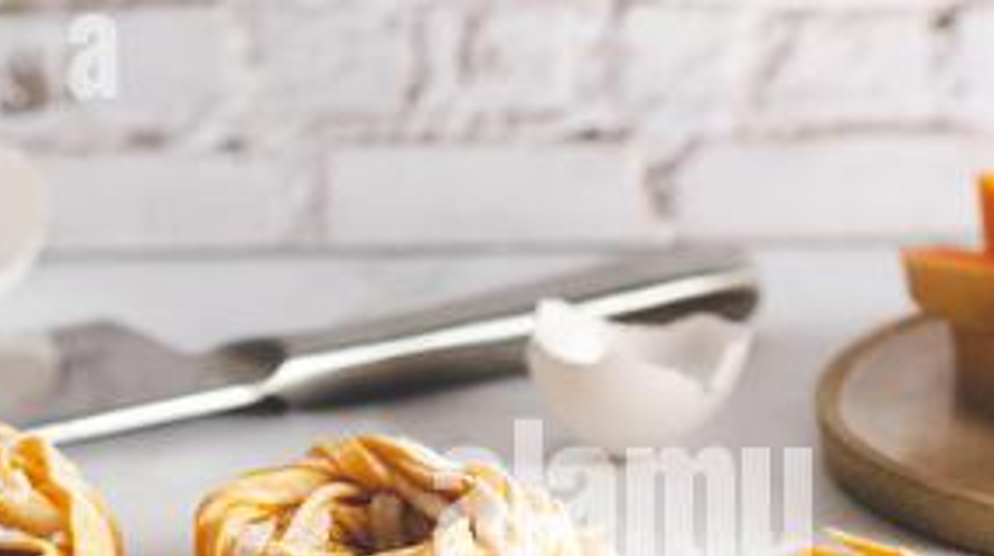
[INFO] est. distance the white eggshell half at 635,375 to point 393,264 (centimeters): 22
[INFO] camera range to the white eggshell half at 635,375 (centimeters): 90
[INFO] closest to lens, point 421,183 or point 106,382: point 106,382
